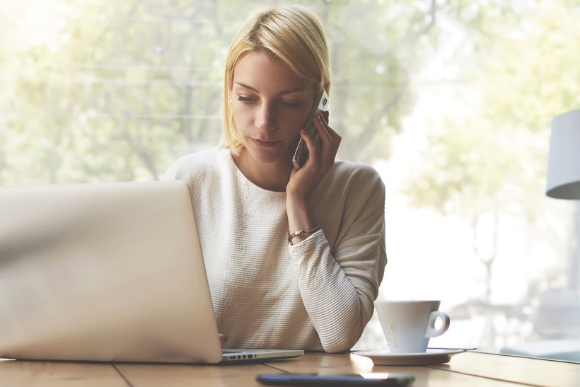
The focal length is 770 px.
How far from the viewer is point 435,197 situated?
127 inches

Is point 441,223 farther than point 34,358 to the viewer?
Yes

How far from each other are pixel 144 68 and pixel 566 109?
1800mm

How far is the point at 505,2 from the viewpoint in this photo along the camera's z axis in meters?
3.36

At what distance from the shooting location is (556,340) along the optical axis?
3284 millimetres

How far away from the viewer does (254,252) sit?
1635mm

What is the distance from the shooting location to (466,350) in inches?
50.7

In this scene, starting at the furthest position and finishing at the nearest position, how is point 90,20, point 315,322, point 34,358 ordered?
point 90,20 → point 315,322 → point 34,358

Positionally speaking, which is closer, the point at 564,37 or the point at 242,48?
the point at 242,48

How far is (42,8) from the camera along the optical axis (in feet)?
9.82

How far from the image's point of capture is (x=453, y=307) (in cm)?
323

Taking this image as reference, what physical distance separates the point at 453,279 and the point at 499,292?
21 centimetres

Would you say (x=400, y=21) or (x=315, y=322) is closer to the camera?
(x=315, y=322)

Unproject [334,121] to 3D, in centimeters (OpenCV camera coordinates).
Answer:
(18, -30, 317)

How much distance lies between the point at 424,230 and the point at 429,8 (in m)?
0.93

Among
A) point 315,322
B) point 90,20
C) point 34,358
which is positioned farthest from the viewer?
point 90,20

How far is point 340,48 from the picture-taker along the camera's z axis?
10.5ft

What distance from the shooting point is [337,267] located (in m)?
1.45

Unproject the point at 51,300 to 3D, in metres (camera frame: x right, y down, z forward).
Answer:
(-0.31, 0.14, 1.00)

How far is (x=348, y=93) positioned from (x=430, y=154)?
43cm

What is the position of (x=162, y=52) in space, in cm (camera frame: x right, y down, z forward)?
(-51, -57, 307)

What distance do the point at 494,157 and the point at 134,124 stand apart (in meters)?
1.51

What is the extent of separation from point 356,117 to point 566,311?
1.21 metres
